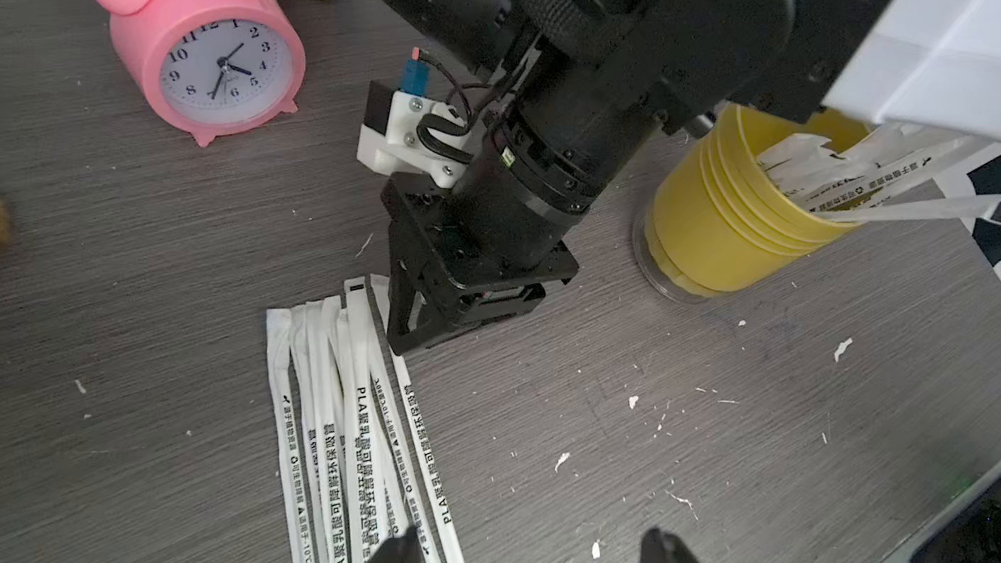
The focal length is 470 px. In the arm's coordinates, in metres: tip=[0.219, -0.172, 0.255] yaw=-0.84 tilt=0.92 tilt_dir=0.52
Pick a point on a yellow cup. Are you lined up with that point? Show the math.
Yellow cup: at (718, 231)
Where the gripper would land if it went straight down: (427, 533)
Error right in the image ~ 0.176 m
Error up in the image ~ 0.179 m
Image right, in the arm's axes = (cos(yaw), sin(yaw)) = (cos(-0.84), sin(-0.84)) = (0.667, -0.745)
Image up, in the arm's axes = (-sin(yaw), cos(yaw)) = (0.745, 0.667)
Move = error right * image right + error up * image up = 0.176 * (0.667, -0.745) + 0.179 * (0.745, 0.667) = (0.251, -0.012) m
New position = tip + move = (0.219, -0.172) + (0.251, -0.012) = (0.470, -0.184) m
Distance to move = sqrt(0.251**2 + (-0.012)**2) = 0.251 m
Lined up (within 0.02 m)? 0.251 >= 0.02, so no
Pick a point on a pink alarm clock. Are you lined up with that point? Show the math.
Pink alarm clock: at (201, 31)
Where the gripper would land if it went straight down: (427, 533)
Error right in the image ~ -0.166 m
Error up in the image ~ 0.264 m
Image right, in the arm's axes = (cos(yaw), sin(yaw)) = (cos(-0.84), sin(-0.84)) = (0.667, -0.745)
Image up, in the arm's axes = (-sin(yaw), cos(yaw)) = (0.745, 0.667)
Move = error right * image right + error up * image up = -0.166 * (0.667, -0.745) + 0.264 * (0.745, 0.667) = (0.086, 0.300) m
New position = tip + move = (0.219, -0.172) + (0.086, 0.300) = (0.305, 0.128) m
Distance to move = sqrt(0.086**2 + 0.300**2) = 0.312 m
Lined up (within 0.02 m)? 0.312 >= 0.02, so no
